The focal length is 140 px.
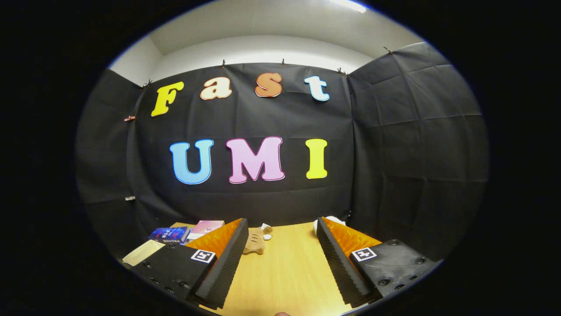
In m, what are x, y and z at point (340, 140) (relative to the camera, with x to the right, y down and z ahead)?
(0.443, -0.211, 1.062)

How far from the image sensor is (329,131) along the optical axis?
104.4 cm

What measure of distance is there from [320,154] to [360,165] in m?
0.357

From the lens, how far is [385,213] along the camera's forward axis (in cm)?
79.1

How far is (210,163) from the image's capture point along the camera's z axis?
85.2cm

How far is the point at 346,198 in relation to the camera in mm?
1060

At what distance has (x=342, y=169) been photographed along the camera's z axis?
1.056 meters

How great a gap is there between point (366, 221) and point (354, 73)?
156.6cm

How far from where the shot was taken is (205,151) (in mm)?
844

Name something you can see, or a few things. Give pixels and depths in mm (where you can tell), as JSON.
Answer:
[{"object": "small plush toy", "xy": [255, 243], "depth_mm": 552}, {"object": "wooden table", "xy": [285, 272]}]

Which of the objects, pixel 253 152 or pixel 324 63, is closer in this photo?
pixel 253 152

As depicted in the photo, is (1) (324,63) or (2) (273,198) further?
(1) (324,63)

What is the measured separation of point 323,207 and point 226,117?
1017 mm

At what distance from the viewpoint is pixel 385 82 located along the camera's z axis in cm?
74.3

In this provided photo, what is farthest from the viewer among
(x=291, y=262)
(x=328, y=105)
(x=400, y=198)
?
(x=328, y=105)

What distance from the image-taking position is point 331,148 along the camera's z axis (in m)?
1.038

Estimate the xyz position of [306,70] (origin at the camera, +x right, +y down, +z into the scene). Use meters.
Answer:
(0.202, -0.955, 1.029)

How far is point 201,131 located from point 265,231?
0.825 m
